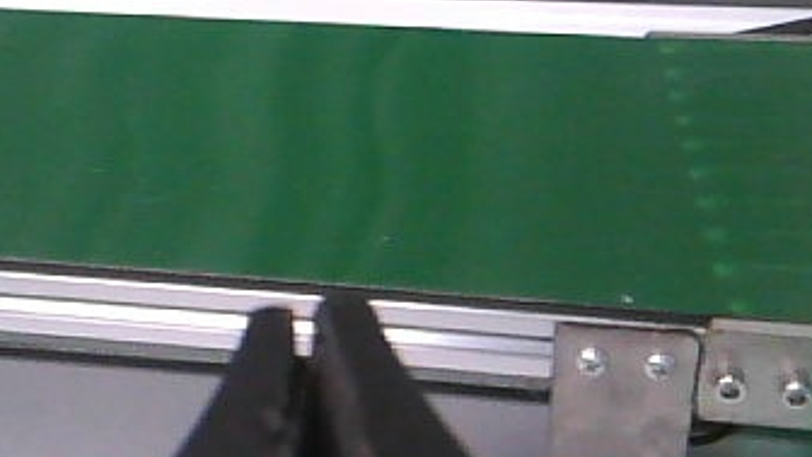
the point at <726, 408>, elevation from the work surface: 2 inches.
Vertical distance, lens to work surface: 10 inches.
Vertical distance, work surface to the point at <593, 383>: 2 inches.
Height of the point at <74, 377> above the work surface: 0 inches.
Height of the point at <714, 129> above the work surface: 3 inches.
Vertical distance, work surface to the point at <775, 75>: 3 inches.
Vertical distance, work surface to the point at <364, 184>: 3 inches.
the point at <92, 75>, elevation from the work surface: 3 inches.
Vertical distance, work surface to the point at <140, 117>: 3 inches.
